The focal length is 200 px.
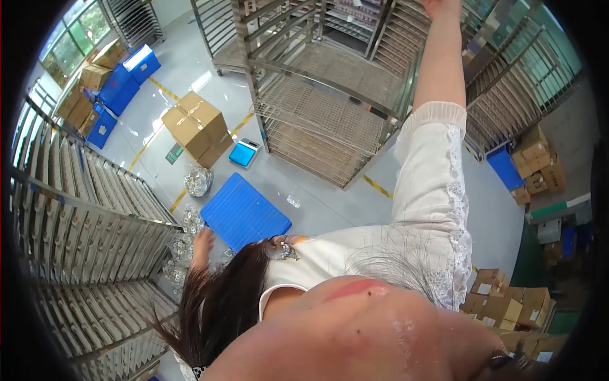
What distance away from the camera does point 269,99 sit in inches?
31.22

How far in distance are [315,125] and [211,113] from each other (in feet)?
2.421

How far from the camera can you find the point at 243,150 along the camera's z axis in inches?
54.82

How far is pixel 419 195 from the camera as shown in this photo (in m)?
0.198

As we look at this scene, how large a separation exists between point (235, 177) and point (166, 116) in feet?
2.282

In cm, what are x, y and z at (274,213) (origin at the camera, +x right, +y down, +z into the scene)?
(-21.1, 15.2, 115.8)

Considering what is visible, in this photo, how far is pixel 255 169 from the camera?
140.8 centimetres

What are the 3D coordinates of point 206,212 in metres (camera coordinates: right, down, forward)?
(-0.653, 0.153, 1.116)

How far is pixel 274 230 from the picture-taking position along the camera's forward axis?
113.8cm

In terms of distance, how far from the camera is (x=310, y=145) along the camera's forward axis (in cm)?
113.9

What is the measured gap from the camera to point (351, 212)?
1.353 metres

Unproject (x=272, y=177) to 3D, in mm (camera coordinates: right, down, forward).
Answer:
(-265, -78, 1409)

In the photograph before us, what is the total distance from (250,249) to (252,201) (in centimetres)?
89.2

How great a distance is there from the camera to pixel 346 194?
1350 mm

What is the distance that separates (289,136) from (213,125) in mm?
513

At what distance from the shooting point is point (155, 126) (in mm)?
1964
